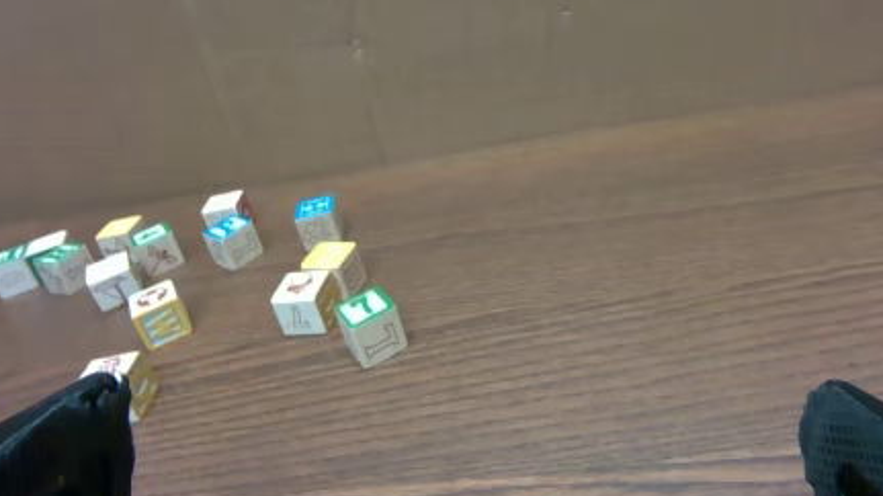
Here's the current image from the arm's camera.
Input: Checking: how far is the pale wooden cube @ (308, 296) from the white cube @ (115, 281), in meters? No need to be exact. Just the number.
Output: 0.19
Input: What's the actual width across the teal-sided cube @ (365, 314), in meters? No need to be exact. Just the number.
Output: 0.03
Input: Given the teal-sided cube @ (365, 314) and the white cube @ (115, 281), return the one farther from the camera.
Output: white cube
